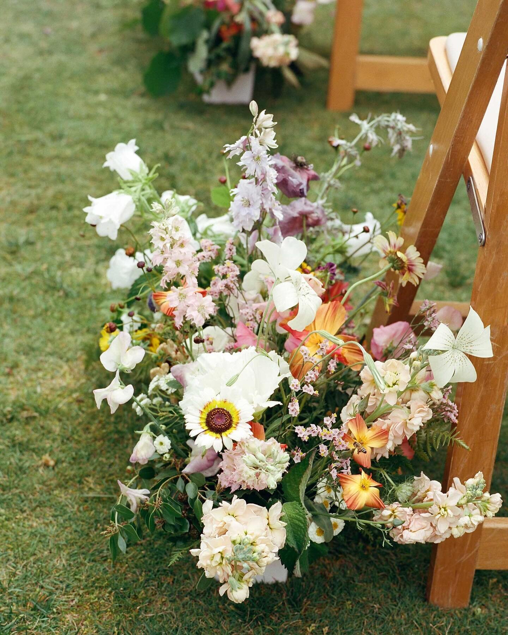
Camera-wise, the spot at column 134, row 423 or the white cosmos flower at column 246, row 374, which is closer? The white cosmos flower at column 246, row 374
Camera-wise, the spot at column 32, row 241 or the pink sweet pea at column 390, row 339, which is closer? The pink sweet pea at column 390, row 339
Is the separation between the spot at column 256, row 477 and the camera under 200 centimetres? Yes
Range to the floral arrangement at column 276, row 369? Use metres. About 1.106 metres
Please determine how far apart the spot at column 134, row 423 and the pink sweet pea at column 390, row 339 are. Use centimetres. About 38.0 centimetres
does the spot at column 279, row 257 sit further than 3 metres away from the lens No
